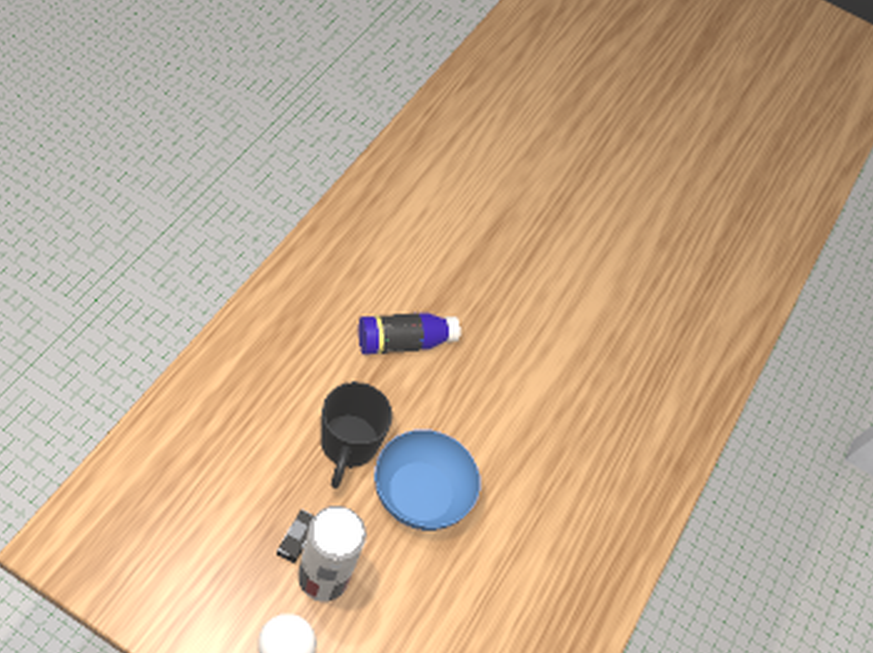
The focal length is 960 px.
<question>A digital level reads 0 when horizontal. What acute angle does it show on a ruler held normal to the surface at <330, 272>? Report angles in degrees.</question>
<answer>90</answer>
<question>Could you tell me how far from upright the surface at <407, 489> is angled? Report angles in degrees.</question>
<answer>90</answer>
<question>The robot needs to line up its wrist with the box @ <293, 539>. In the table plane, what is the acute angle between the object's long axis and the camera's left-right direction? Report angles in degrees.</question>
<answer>66</answer>
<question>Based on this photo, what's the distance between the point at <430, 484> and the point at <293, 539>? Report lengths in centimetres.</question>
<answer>16.8</answer>
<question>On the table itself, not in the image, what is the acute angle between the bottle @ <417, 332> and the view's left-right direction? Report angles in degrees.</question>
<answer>12</answer>
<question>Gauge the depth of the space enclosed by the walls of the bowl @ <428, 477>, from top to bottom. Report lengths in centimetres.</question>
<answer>3.7</answer>
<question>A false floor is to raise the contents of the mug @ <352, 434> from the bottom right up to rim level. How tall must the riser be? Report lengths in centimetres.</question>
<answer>6.5</answer>
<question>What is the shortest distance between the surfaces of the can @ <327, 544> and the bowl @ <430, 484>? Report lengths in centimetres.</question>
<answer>6.3</answer>
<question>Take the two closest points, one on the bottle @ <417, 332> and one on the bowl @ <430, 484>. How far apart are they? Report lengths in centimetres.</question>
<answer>11.7</answer>
